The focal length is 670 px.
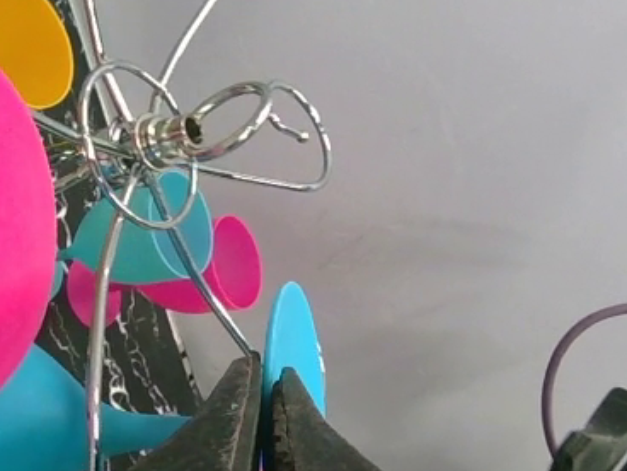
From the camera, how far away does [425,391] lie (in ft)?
2.31

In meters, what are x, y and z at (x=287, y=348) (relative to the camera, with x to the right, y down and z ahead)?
(-0.006, 0.026, 0.150)

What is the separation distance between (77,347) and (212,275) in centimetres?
16.8

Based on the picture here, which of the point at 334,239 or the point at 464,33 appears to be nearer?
the point at 464,33

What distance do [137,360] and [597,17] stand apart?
20.70 inches

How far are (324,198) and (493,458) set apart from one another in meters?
0.32

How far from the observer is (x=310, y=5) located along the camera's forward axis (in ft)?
2.16

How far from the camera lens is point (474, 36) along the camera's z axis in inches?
23.97

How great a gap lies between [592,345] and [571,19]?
0.946 ft

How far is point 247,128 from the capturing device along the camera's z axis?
0.644 feet

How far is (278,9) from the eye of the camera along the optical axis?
67.1cm

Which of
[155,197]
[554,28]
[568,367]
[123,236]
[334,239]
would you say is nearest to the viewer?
[155,197]

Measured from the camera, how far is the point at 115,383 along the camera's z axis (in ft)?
2.10

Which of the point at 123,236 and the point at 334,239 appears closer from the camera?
the point at 123,236

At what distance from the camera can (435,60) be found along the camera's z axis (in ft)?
2.05

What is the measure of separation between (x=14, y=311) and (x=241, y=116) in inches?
23.07

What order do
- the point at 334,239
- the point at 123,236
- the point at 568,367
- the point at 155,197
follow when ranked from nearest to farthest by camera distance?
the point at 155,197, the point at 123,236, the point at 568,367, the point at 334,239

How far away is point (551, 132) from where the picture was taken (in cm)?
60.1

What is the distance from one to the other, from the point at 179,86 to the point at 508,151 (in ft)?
1.14

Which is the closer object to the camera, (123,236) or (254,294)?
(123,236)

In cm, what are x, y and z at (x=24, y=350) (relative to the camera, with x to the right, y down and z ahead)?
(-6.3, 2.5, 14.1)

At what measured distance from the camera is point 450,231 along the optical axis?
2.147 ft

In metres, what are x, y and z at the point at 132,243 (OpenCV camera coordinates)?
(-0.133, 0.006, 0.484)
